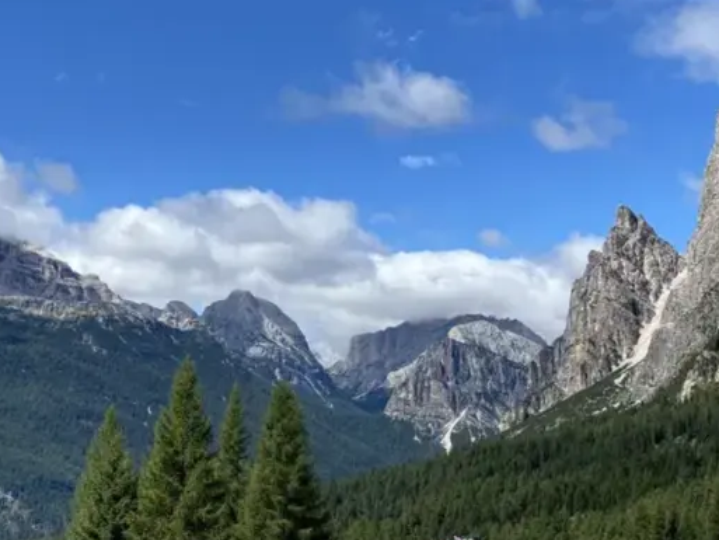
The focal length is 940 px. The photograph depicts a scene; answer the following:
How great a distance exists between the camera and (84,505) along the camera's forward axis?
58.8 m

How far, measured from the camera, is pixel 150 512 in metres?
55.0

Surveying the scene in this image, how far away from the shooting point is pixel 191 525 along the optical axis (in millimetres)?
54902

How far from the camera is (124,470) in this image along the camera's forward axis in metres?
59.2

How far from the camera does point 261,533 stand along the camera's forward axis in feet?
181

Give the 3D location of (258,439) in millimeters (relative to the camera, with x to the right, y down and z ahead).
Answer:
(-6347, 10515, 59073)

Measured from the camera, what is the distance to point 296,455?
57.0m

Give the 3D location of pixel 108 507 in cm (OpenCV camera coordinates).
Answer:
(-1545, 1448, 5814)

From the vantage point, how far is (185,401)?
189 feet

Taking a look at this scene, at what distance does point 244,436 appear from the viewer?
65.0 meters

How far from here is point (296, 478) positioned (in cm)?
5659
